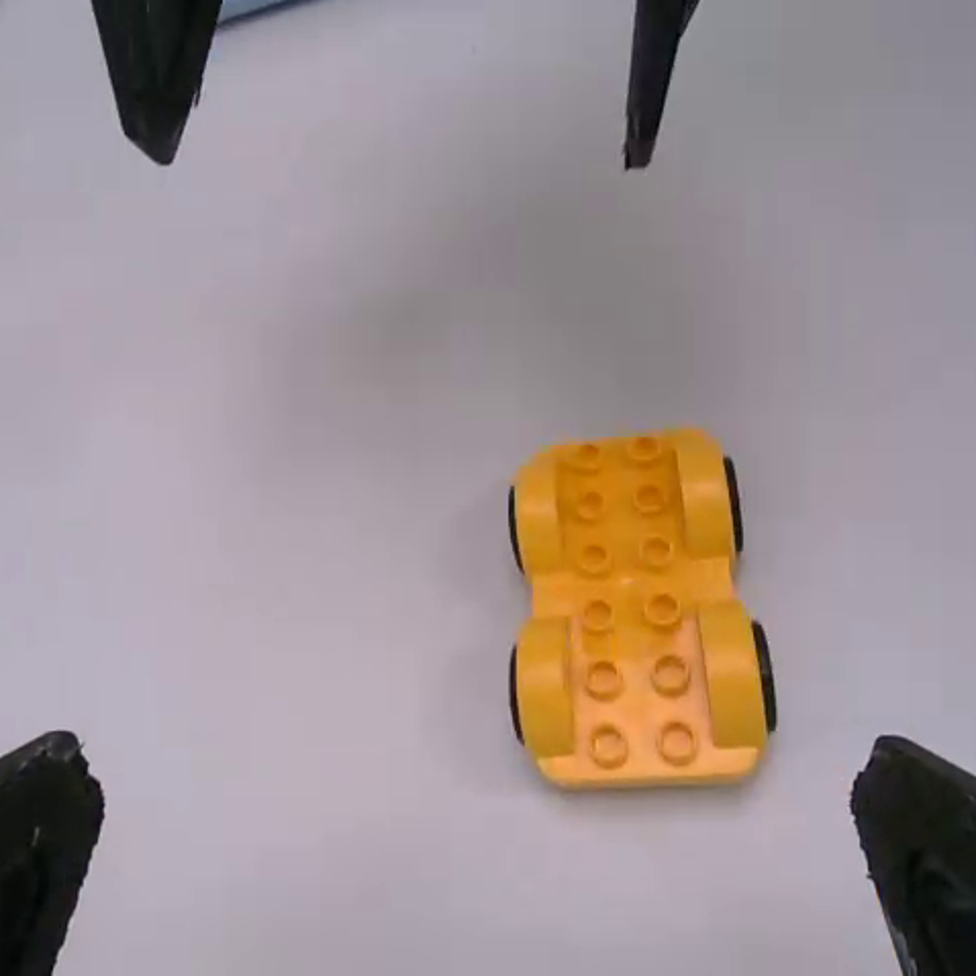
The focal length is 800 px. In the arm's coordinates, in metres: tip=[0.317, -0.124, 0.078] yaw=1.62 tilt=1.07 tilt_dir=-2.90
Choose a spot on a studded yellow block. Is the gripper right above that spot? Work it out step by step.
Studded yellow block: pixel (640, 668)
Going straight down, the gripper lands at: (638, 896)
Error right in the image ≈ 0.009 m
Error up in the image ≈ 0.047 m
Image right, in the arm's axes = (cos(yaw), sin(yaw)) = (cos(1.62), sin(1.62)) = (-0.049, 0.999)
Image up, in the arm's axes = (-sin(yaw), cos(yaw)) = (-0.999, -0.049)
Move = error right * image right + error up * image up = 0.009 * (-0.049, 0.999) + 0.047 * (-0.999, -0.049) = (-0.047, 0.007) m
New position = tip + move = (0.317, -0.124) + (-0.047, 0.007) = (0.270, -0.117) m
Distance to move = sqrt((-0.047)^2 + 0.007^2) = 0.048 m
Lined up (within 0.02 m)? 0.048 >= 0.02, so no
